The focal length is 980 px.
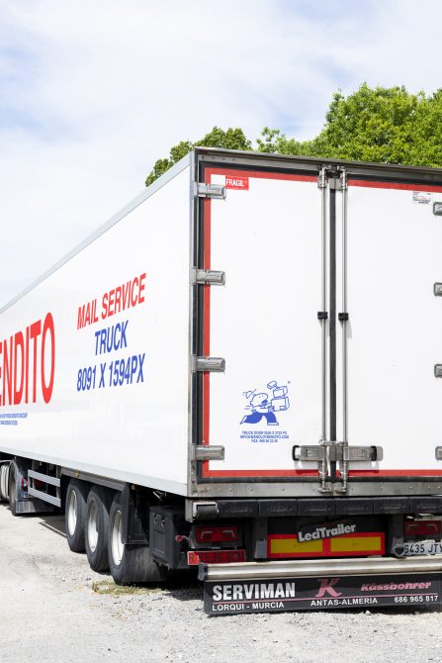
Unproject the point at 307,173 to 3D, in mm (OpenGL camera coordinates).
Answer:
(719, 1319, -8227)

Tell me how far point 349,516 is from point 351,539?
0.74ft

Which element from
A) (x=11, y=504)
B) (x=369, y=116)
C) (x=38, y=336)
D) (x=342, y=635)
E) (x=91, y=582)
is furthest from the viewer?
(x=369, y=116)

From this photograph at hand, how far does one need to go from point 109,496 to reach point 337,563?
3.17 meters

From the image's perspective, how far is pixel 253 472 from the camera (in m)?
7.84

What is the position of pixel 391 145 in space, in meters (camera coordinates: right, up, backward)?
(5.00, 5.45, -28.94)

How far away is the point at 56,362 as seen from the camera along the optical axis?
42.3 feet

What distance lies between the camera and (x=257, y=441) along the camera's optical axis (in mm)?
7859

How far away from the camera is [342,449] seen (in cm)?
800

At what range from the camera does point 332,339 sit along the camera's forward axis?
8109mm

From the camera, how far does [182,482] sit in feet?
25.4

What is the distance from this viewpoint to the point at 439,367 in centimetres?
835

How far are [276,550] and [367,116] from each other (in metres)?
23.9

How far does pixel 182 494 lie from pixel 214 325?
4.46 ft

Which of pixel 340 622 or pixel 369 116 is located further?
pixel 369 116

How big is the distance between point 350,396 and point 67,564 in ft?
15.5

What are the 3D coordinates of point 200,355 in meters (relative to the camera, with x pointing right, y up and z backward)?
(-0.16, -0.19, -7.80)

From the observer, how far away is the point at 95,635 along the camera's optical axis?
7.46m

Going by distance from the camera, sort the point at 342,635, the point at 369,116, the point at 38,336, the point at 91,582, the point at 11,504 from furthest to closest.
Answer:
the point at 369,116 → the point at 11,504 → the point at 38,336 → the point at 91,582 → the point at 342,635

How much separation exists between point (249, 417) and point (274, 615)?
164 cm

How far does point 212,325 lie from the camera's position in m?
7.86

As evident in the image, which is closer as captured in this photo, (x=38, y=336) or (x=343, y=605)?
(x=343, y=605)

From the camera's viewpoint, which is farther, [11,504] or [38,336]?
[11,504]
